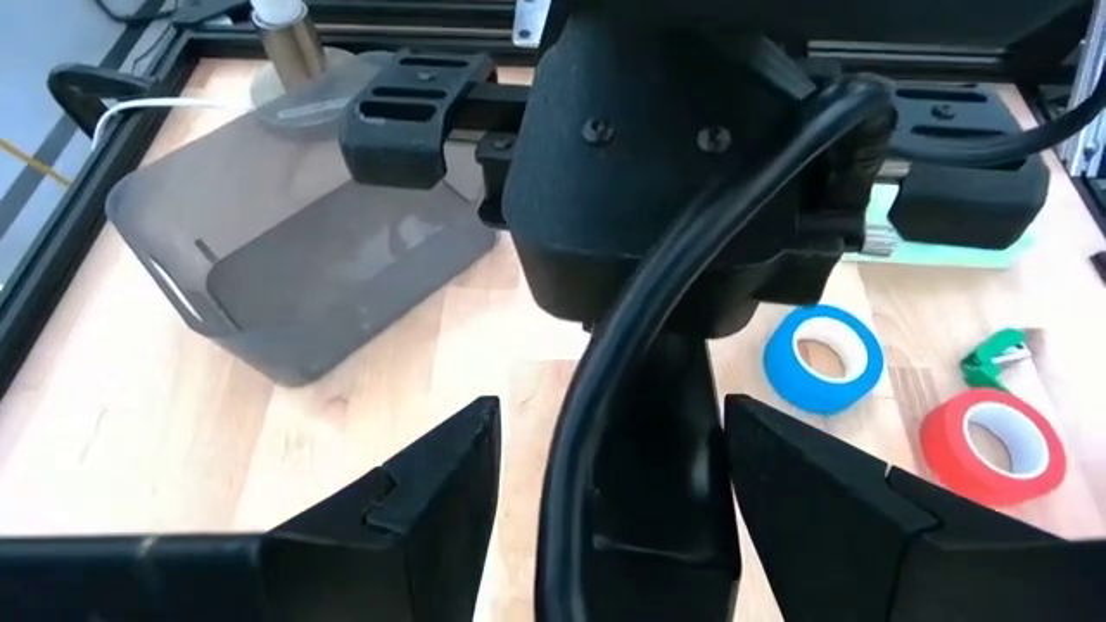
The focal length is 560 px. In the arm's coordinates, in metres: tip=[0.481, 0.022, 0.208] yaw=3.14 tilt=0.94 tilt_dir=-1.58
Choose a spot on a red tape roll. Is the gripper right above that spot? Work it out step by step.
Red tape roll: pixel (996, 486)
Where the gripper would land: (609, 414)
Offset right in the image ≈ 0.219 m
Offset up in the image ≈ 0.041 m, after correcting for the viewing angle (in raw pixels, the point is below the landing spot)
Image right, in the arm's axes = (cos(yaw), sin(yaw)) = (cos(3.14), sin(3.14)) = (-1.000, 0.002)
Image up, in the arm's axes = (-sin(yaw), cos(yaw)) = (-0.002, -1.000)
Move = offset right * image right + offset up * image up = 0.219 * (-1.000, 0.002) + 0.041 * (-0.002, -1.000) = (-0.219, -0.041) m
Goal = tip + move = (0.481, 0.022) + (-0.219, -0.041) = (0.262, -0.019) m
Length of the move = sqrt((-0.219)^2 + (-0.041)^2) = 0.223 m
Lined up (within 0.02 m)? 0.223 >= 0.02, so no
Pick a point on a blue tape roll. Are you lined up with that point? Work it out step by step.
Blue tape roll: pixel (823, 394)
Where the gripper would land: (609, 414)
Offset right in the image ≈ 0.142 m
Offset up in the image ≈ 0.094 m
Image right, in the arm's axes = (cos(yaw), sin(yaw)) = (cos(3.14), sin(3.14)) = (-1.000, 0.002)
Image up, in the arm's axes = (-sin(yaw), cos(yaw)) = (-0.002, -1.000)
Move = offset right * image right + offset up * image up = 0.142 * (-1.000, 0.002) + 0.094 * (-0.002, -1.000) = (-0.142, -0.094) m
Goal = tip + move = (0.481, 0.022) + (-0.142, -0.094) = (0.339, -0.072) m
Length of the move = sqrt((-0.142)^2 + (-0.094)^2) = 0.170 m
Lined up (within 0.02 m)? 0.170 >= 0.02, so no
